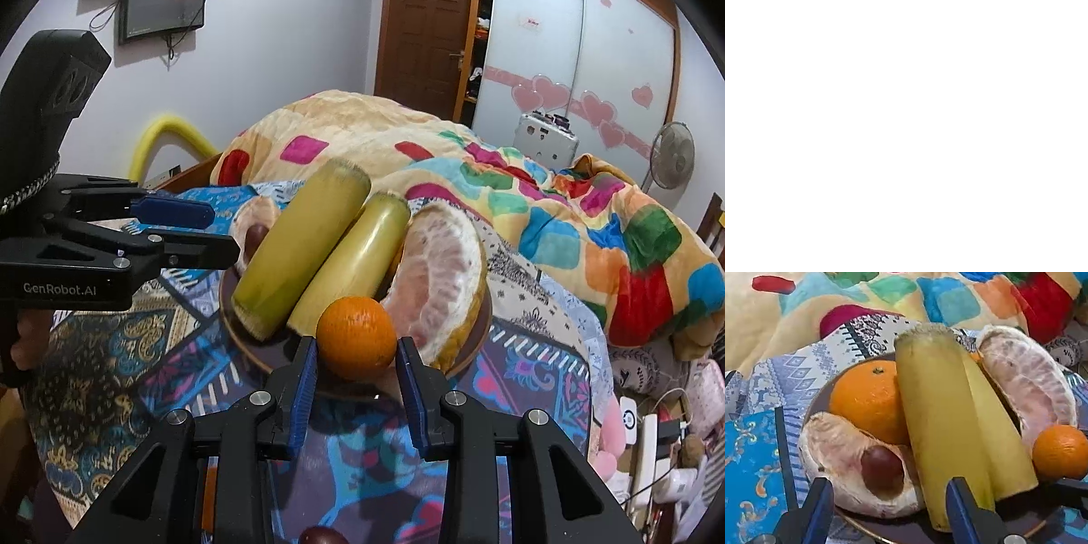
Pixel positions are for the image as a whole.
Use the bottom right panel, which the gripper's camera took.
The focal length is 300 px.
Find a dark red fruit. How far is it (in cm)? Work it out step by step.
Location: (882, 467)
Opposite edges: (862, 477), (902, 468)
Apparent size = sqrt((902 - 862)^2 + (477 - 468)^2) = 41 px
Actual size ≈ 2.1 cm
Depth = focal length * actual size / apparent size = 300 * 2.1 / 41 = 15.4 cm
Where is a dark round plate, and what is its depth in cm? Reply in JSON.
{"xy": [891, 532], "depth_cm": 14.7}
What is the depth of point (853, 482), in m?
0.148
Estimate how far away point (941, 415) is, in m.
0.141
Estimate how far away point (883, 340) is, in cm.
36.8
